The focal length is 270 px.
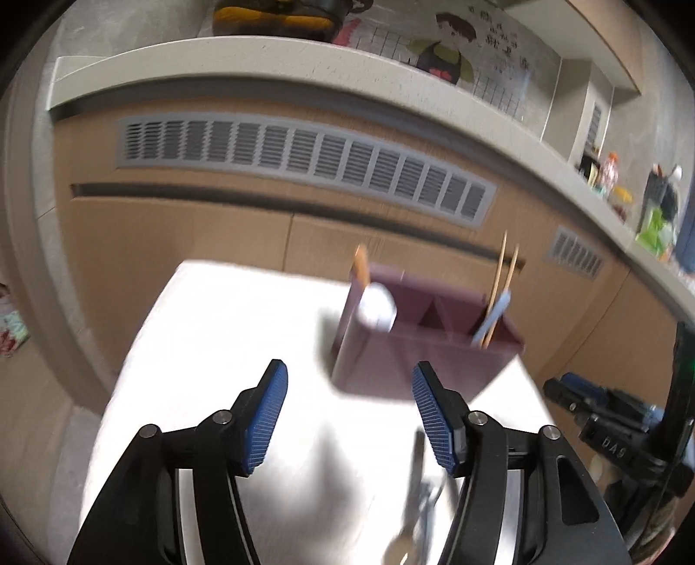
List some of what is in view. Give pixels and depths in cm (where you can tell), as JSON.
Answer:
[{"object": "purple utensil holder", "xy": [416, 347], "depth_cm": 21.1}, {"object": "metal spoon", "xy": [416, 509], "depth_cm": 16.9}, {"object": "white table", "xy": [226, 330], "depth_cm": 27.9}, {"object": "pale countertop", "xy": [260, 60]}]

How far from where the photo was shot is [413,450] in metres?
0.22

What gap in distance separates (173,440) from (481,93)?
1118 mm

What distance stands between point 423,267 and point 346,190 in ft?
0.59

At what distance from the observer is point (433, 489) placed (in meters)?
0.19

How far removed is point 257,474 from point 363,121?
0.39 metres

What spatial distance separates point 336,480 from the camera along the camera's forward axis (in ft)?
0.59

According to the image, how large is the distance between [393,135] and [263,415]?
34.2cm

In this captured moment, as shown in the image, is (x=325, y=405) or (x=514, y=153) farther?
(x=514, y=153)

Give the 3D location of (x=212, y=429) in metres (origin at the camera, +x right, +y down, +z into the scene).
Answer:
(-0.041, 0.041, 0.065)

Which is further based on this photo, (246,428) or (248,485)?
(248,485)

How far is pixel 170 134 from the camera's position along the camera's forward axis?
255mm

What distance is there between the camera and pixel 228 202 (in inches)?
13.24

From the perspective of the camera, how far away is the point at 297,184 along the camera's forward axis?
1.077 ft

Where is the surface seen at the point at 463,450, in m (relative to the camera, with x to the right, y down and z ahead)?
(0.034, 0.046, 0.064)

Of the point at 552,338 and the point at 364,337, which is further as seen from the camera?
the point at 552,338

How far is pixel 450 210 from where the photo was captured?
37.0 centimetres

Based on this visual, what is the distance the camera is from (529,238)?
40.8 centimetres
